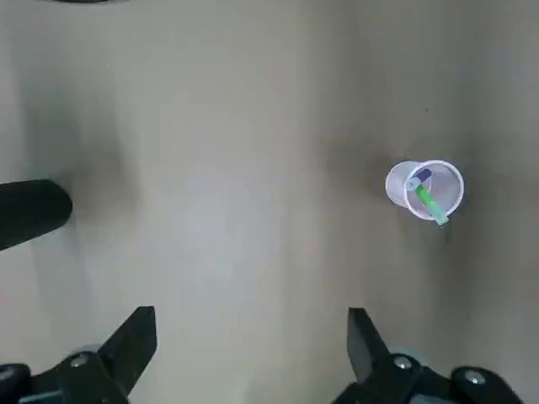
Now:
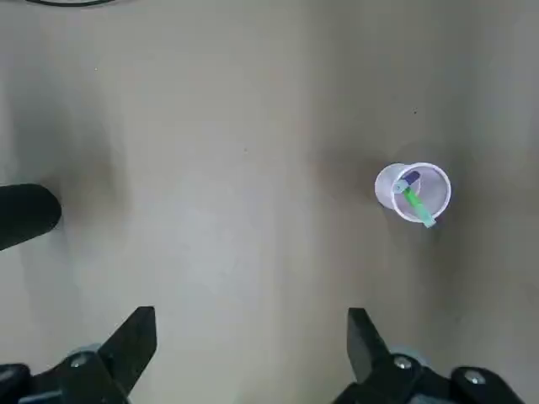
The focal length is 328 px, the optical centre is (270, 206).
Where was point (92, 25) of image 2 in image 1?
[102, 21]
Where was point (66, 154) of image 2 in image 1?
[77, 151]
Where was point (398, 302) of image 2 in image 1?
[408, 300]
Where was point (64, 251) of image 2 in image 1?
[74, 247]
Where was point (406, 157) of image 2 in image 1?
[417, 153]
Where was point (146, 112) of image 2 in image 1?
[156, 108]
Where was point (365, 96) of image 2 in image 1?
[377, 92]
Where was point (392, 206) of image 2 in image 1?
[404, 204]
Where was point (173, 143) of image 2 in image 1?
[183, 140]
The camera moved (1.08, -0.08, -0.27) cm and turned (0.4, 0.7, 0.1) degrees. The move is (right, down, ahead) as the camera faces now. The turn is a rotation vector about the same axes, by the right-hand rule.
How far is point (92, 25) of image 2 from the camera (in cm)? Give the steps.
In image 1: (102, 21)
Lens distortion: small
With the camera's turn undone = (102, 21) rotated by (-0.4, -0.7, -0.1) degrees = (97, 23)
Disparity in x = 97 - 92 = 5 px, too small to triangulate
Depth ≈ 54.5 cm
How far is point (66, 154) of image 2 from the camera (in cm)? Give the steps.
In image 1: (77, 151)
Lens distortion: small
With the camera's turn undone = (77, 151) rotated by (-0.4, -0.7, -0.1) degrees = (72, 153)
Disparity in x = 72 - 66 = 6 px, too small to triangulate
Depth ≈ 58.1 cm
